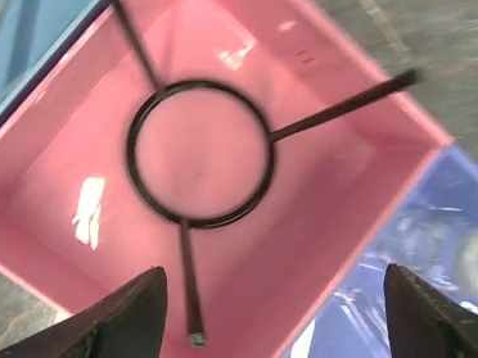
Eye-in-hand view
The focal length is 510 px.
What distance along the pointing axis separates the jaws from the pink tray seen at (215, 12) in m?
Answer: 0.181 metres.
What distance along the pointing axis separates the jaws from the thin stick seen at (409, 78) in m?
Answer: 0.066 metres.
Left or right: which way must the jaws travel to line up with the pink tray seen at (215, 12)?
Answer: Left.
